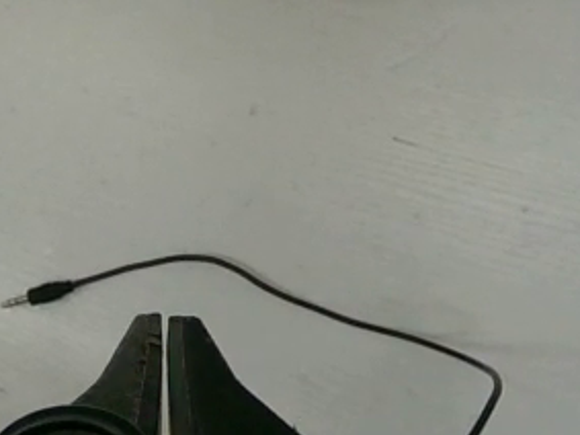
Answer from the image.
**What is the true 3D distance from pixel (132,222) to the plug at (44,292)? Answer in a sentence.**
The vector from pixel (132,222) to the plug at (44,292) has a length of 5.0 cm.

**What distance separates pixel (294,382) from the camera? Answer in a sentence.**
The camera depth at pixel (294,382) is 33.0 cm.

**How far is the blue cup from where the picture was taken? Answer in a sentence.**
I'd need a view that shows the blue cup, and this one doesn't.

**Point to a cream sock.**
This image doesn't seem to have a cream sock in it.

